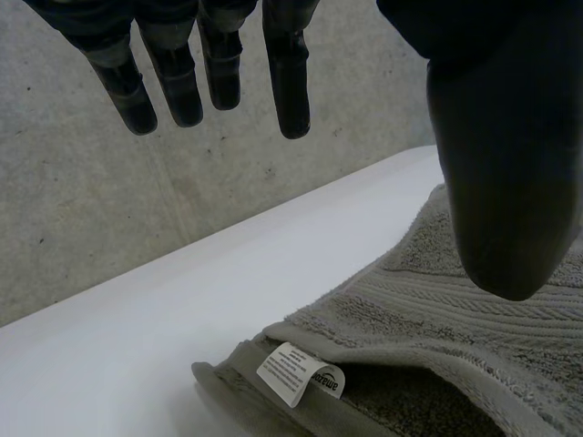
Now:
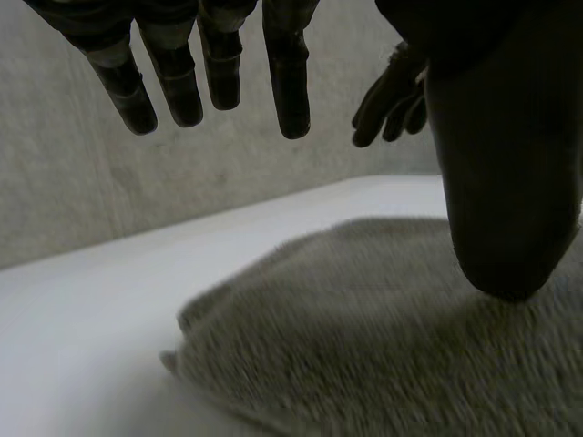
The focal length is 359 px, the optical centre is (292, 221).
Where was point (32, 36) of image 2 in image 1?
[86, 67]
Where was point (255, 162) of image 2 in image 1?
[299, 152]
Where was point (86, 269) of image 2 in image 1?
[172, 276]
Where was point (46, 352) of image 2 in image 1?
[182, 354]
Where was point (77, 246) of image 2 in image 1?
[152, 256]
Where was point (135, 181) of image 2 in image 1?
[193, 188]
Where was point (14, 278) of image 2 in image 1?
[109, 293]
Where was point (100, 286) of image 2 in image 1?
[196, 290]
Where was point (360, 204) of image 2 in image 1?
[414, 179]
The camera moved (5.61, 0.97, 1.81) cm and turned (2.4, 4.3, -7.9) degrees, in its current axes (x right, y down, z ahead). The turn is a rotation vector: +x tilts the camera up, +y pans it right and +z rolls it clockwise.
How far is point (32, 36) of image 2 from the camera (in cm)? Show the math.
In image 1: (86, 67)
Lens distortion: small
Without the rotation = (86, 67) rotated by (-2.4, -4.3, 7.9) degrees = (76, 49)
Disparity in x = 76 - 32 = 44 px
Pixels from centre = 76 - 292 = -216 px
Depth = (focal length * move right - pixels from centre * move ahead) / disparity = (359 * 5.61 - (-216) * 1.81) / 44 = (2013.99 - (-390.96)) / 44 = 2404.95 / 44 = 54.7 cm
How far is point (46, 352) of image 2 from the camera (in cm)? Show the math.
In image 1: (182, 354)
Lens distortion: small
Without the rotation = (182, 354) rotated by (-2.4, -4.3, 7.9) degrees = (130, 356)
Disparity in x = 130 - 46 = 84 px
Pixels from centre = 130 - 292 = -162 px
Depth = (focal length * move right - pixels from centre * move ahead) / disparity = (359 * 5.61 - (-162) * 1.81) / 84 = (2013.99 - (-293.22)) / 84 = 2307.21 / 84 = 27.5 cm
